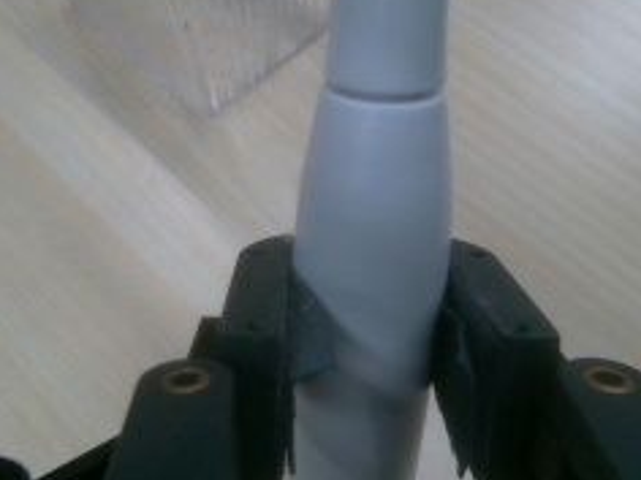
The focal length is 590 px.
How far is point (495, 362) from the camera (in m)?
0.07
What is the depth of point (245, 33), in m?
0.22
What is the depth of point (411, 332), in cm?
8.8
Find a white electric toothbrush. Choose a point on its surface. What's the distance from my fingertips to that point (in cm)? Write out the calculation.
Where the fingertips would meet: at (352, 278), depth ≈ 11.2 cm
White electric toothbrush: at (373, 229), depth ≈ 8.1 cm
Ahead = object depth - fingertip depth = 8.1 - 11.2 = -3.1 cm
Right of the fingertips ≈ 0.0 cm
Down from the fingertips ≈ -0.9 cm
Total distance = √(ahead² + right² + down²) = √((-3.1)² + 0.0² + (-0.9)²) = 3.2 cm
